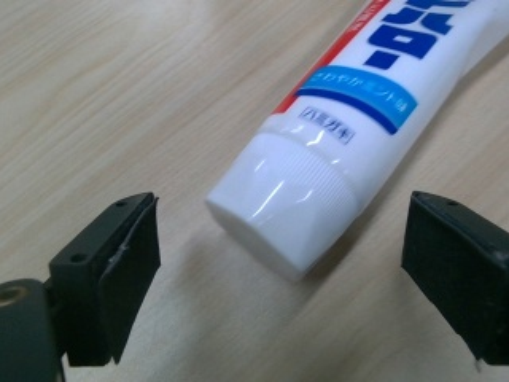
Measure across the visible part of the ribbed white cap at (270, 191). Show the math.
Actual size ≈ 3.5 cm
Endpoints: (235, 161), (332, 244)
Size in pixels = √((332 − 235)² + (244 − 161)²) = 128 px
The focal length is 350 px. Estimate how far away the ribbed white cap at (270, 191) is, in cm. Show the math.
Distance = focal length × actual size / size in pixels = 350 × 3.5 / 128 = 9.6 cm
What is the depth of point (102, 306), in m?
0.066
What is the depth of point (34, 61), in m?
0.159
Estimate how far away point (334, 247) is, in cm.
12.5
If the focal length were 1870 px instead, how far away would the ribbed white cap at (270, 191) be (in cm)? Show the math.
Distance = focal length × actual size / size in pixels = 1870 × 3.5 / 128 = 51.1 cm
